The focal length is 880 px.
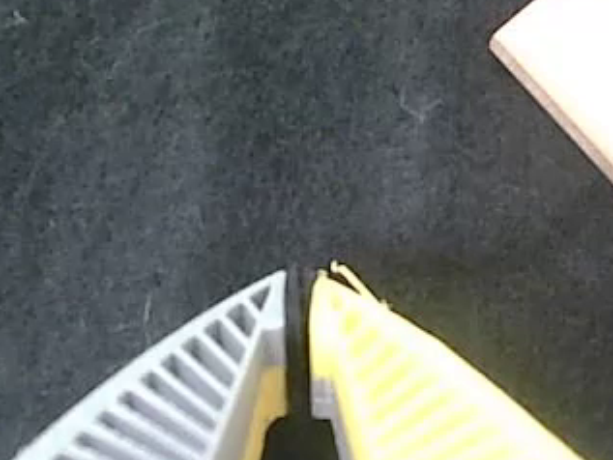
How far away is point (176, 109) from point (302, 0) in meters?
0.026

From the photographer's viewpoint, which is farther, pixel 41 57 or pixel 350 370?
pixel 41 57

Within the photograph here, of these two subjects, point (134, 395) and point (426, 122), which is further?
point (426, 122)

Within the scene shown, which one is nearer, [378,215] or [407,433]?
[407,433]

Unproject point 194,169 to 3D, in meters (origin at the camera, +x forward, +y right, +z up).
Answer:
(0.139, -0.018, 0.010)

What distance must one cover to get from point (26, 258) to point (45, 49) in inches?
1.30

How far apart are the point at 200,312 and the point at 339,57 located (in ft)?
0.150

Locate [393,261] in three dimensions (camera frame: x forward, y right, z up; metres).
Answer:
(0.138, 0.014, -0.005)

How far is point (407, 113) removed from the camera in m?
0.138

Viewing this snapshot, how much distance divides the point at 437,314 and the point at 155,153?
0.051 metres

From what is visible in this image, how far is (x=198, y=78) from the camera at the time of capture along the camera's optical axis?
0.139m

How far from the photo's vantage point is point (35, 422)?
0.140 metres

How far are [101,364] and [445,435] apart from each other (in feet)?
0.211

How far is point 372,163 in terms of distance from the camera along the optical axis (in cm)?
13.8

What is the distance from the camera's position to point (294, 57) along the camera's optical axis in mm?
138

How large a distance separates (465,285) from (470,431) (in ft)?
0.150

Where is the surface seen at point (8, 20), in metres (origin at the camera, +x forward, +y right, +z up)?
(0.140, -0.047, 0.033)

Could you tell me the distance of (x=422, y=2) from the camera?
13.8 centimetres

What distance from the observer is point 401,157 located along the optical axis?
13.8 cm

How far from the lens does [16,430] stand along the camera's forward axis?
140 mm

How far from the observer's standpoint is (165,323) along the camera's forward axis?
13.9cm
